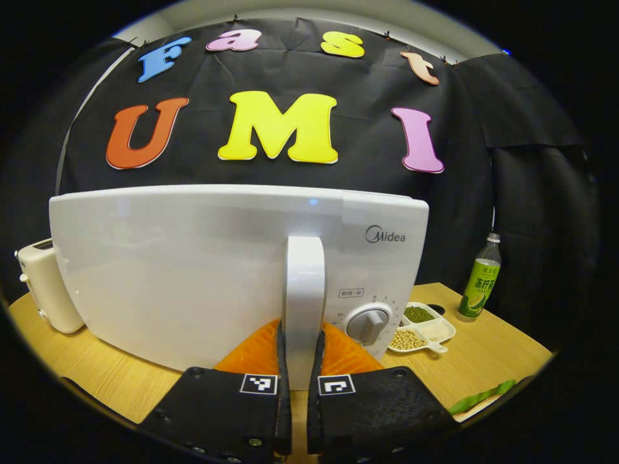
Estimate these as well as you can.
Input: Which is closest to the camera between the point at x=282, y=225 and the point at x=291, y=108?
Output: point at x=282, y=225
Input: How far does the point at x=479, y=234 sit from the point at x=291, y=108 (cm)?
Output: 78.3
Input: Straight-line distance, the point at x=431, y=272 to the point at x=282, y=225 (cm)?
Output: 64.1
